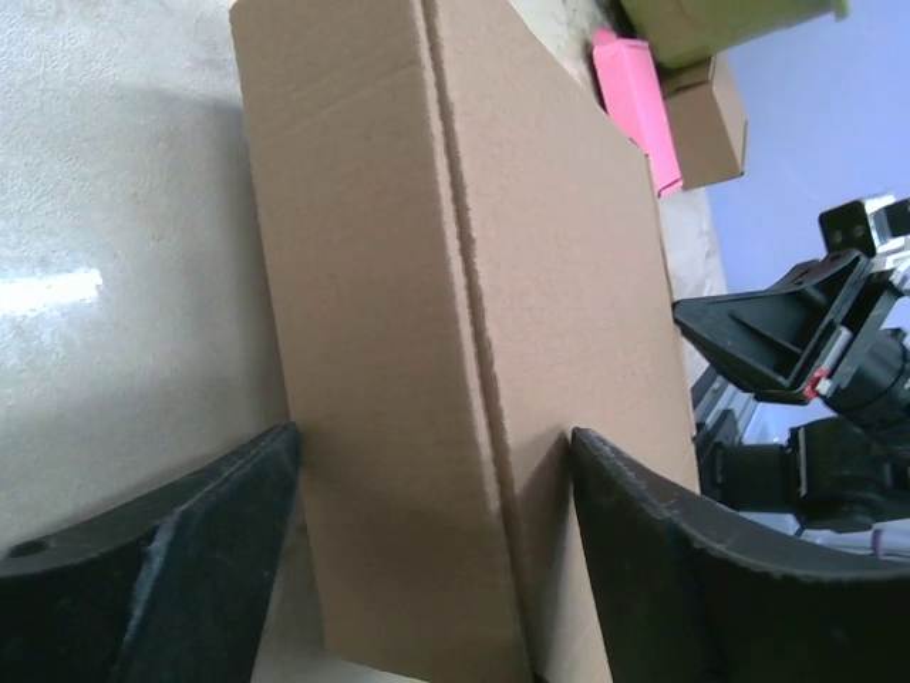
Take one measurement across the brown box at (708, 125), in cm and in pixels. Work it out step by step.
Physical span ≈ 11.9 cm
Edges: (694, 65), (722, 180)
Span in the image = √((722 - 694)² + (180 - 65)²) = 118 px
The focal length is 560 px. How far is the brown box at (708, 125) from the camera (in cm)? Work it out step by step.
Distance from the camera = focal length × physical span / span in the image = 560 × 11.9 / 118 = 56.5 cm
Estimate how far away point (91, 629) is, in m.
0.065
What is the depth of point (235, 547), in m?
0.105
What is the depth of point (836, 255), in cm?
34.8
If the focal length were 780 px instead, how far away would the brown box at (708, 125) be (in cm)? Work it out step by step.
Distance from the camera = focal length × physical span / span in the image = 780 × 11.9 / 118 = 78.7 cm
